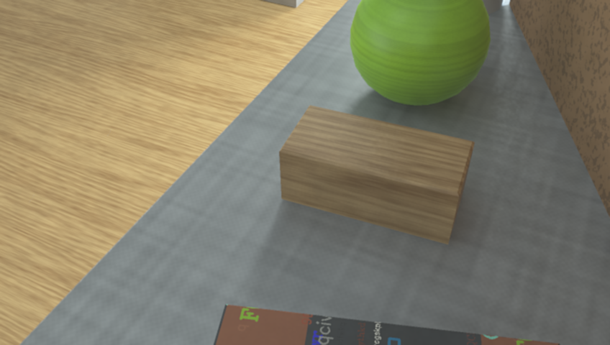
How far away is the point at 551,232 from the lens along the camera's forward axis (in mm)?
218

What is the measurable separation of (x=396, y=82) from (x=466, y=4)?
0.04 meters

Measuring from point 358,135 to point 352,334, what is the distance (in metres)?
0.09

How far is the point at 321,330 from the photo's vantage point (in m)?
0.15

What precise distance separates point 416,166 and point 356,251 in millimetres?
37

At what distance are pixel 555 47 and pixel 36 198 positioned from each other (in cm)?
122.3

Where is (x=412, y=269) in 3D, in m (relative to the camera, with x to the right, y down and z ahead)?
(0.038, 0.034, 0.206)

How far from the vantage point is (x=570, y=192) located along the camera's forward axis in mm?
234

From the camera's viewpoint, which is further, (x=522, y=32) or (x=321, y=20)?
(x=321, y=20)

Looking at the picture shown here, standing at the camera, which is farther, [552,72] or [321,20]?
[321,20]

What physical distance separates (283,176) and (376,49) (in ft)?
0.23

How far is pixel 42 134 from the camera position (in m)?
1.44

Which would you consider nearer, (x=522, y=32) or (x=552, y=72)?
(x=552, y=72)

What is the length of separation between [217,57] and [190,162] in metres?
0.46

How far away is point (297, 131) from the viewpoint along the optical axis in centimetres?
22.2

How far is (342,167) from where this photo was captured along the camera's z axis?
20.8cm

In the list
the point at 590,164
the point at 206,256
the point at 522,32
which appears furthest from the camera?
the point at 522,32

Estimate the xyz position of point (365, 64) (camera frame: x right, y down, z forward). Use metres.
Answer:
(0.026, -0.047, 0.257)

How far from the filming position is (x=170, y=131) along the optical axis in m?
1.44

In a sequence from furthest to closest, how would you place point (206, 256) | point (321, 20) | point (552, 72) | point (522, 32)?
point (321, 20)
point (522, 32)
point (552, 72)
point (206, 256)

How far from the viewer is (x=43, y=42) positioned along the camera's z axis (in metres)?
1.77

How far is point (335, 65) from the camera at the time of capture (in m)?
0.30

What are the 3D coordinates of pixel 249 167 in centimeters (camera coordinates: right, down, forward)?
(-2.3, -0.2, 24.6)
